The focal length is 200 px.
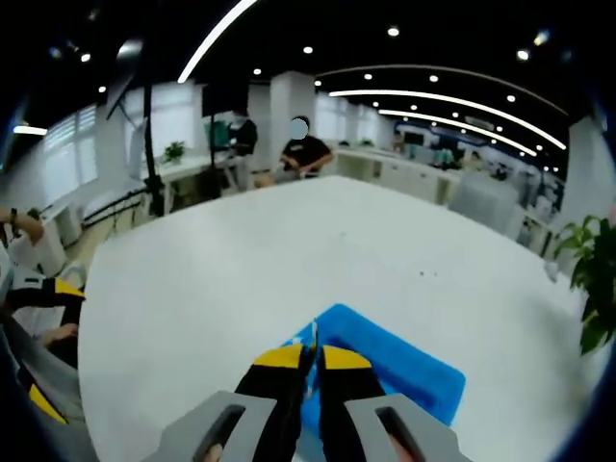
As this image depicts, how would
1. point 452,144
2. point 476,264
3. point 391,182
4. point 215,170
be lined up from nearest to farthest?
point 476,264
point 215,170
point 391,182
point 452,144

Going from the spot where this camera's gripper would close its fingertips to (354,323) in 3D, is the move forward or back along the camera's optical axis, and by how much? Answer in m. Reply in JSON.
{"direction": "forward", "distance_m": 0.080}

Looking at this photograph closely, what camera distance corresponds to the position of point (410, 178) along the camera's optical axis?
2148 mm

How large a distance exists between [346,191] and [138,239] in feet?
2.550

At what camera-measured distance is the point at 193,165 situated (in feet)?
5.753

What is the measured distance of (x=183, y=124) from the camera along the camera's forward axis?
282.1cm

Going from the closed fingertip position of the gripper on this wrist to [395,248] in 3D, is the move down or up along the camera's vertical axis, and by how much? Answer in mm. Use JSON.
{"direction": "up", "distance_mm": 52}

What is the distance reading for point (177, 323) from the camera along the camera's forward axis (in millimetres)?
230

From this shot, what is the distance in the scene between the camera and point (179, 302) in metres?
0.265

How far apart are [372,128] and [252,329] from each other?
633.8 centimetres

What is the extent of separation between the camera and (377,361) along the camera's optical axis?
194mm

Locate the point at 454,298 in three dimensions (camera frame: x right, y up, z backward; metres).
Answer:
(0.260, -0.098, -0.292)

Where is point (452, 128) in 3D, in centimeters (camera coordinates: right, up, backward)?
(360.5, 294.6, -359.7)

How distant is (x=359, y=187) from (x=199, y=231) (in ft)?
2.319

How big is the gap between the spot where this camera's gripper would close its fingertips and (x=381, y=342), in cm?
10.2

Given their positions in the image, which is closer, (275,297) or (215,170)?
(275,297)

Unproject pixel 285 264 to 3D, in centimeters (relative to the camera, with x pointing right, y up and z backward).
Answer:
(-4.6, -3.6, -37.2)

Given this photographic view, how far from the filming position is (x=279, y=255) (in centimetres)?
39.6

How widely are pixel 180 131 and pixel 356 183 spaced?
3777 mm

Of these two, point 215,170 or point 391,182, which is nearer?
point 215,170

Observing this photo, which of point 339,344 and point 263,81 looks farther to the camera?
point 263,81

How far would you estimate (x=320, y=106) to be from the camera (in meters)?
4.227

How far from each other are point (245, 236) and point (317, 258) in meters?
0.180

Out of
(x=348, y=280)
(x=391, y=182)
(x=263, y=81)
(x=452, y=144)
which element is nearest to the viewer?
(x=348, y=280)

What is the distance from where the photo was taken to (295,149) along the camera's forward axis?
6.299ft

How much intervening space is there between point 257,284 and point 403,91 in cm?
478.8

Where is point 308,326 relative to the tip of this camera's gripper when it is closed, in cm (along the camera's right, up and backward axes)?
(-0.6, -2.2, -7.0)
